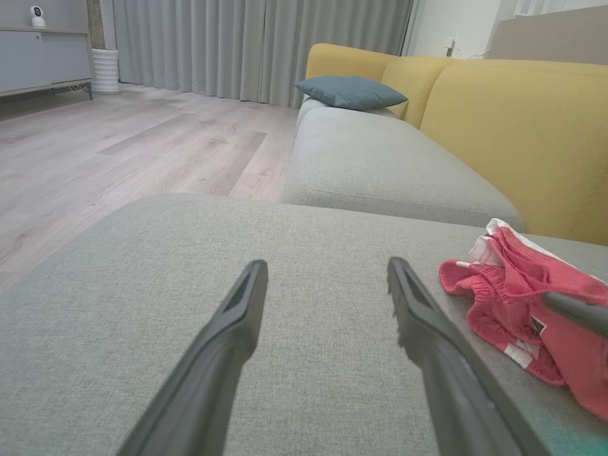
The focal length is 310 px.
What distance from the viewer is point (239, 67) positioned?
345.4 cm

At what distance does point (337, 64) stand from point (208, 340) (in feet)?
9.646

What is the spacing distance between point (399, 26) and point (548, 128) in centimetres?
315.5

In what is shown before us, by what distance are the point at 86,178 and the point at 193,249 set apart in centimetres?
126.0

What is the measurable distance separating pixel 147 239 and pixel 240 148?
170.6cm

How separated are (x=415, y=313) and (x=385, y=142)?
0.954 m

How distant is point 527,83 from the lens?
0.820 meters

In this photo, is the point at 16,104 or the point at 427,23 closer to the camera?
the point at 16,104

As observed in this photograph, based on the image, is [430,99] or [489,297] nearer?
[489,297]

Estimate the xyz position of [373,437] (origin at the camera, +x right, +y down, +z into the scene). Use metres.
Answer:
(0.044, 0.134, 0.187)

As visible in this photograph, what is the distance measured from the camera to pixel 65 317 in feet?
0.829

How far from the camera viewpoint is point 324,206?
655mm

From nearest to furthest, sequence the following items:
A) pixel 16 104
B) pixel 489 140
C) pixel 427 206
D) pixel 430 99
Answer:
pixel 427 206
pixel 489 140
pixel 430 99
pixel 16 104

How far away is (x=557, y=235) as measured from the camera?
64.4 cm

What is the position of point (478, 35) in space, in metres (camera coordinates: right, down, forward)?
(0.990, -1.096, 1.704)

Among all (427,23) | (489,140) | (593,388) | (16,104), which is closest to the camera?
(593,388)

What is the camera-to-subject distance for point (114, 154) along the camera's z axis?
160.1 cm

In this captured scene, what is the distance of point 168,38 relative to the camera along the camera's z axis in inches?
131.72

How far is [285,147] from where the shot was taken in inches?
83.72

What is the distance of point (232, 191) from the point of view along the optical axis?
1.388 meters

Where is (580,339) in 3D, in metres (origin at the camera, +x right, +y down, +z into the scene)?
(0.195, 0.079, 0.196)

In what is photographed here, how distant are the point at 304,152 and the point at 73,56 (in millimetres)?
2457

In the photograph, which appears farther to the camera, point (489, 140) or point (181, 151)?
point (181, 151)
